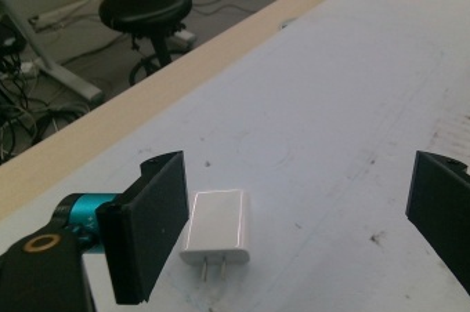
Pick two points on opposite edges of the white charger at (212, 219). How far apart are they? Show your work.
Actual size ~ 5.3 cm
Edges: (211, 190), (215, 263)
Apparent size = sqrt((215 - 211)**2 + (263 - 190)**2) = 73 px
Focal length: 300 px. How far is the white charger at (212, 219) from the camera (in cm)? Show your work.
Distance = focal length * actual size / apparent size = 300 * 5.3 / 73 = 21.8 cm
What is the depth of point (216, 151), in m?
0.284
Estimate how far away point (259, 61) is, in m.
0.372
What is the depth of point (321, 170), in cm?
26.7
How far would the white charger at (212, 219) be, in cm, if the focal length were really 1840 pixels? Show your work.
Distance = focal length * actual size / apparent size = 1840 * 5.3 / 73 = 133.6 cm
